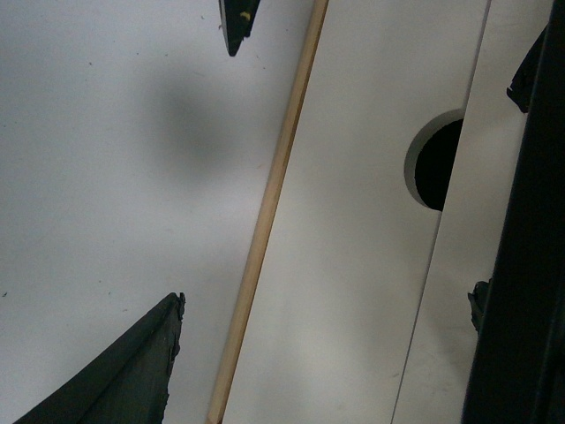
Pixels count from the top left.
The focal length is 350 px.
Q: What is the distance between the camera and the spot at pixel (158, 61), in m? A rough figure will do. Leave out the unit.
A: 0.18
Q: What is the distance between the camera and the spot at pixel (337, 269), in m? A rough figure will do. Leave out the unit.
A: 0.16
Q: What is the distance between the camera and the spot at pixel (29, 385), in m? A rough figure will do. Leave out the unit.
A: 0.16
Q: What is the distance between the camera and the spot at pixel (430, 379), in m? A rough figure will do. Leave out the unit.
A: 0.12
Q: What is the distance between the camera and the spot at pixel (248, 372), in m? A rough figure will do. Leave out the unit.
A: 0.20
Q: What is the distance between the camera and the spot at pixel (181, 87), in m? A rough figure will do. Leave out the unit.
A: 0.19
